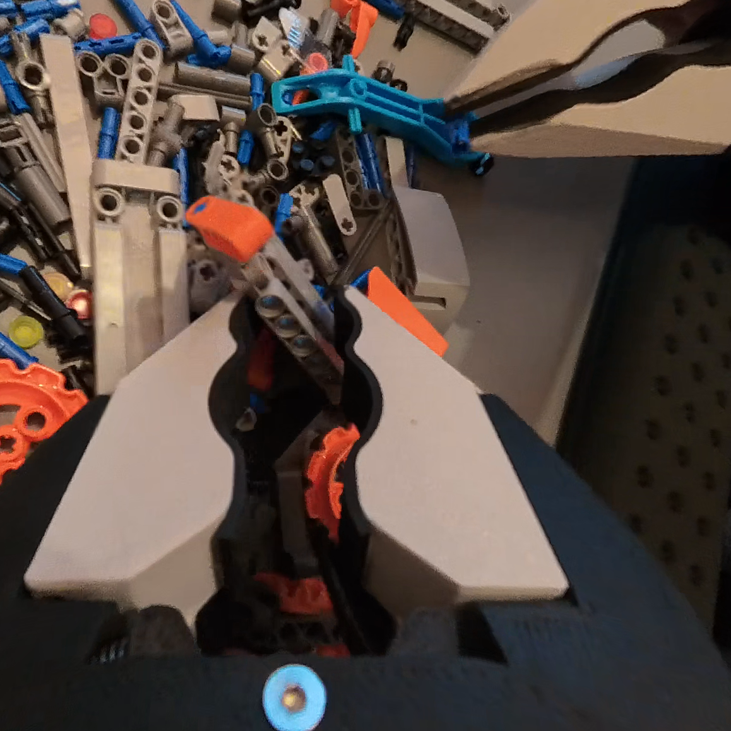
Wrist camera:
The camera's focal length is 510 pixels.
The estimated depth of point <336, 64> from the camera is 19 centimeters.
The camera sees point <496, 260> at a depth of 23 centimeters.
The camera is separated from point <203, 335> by 11 centimeters.
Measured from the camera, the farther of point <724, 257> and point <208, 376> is point <724, 257>.
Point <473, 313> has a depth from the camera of 22 centimeters.
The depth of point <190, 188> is 15 centimeters.
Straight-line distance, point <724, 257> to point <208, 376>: 30 centimeters.
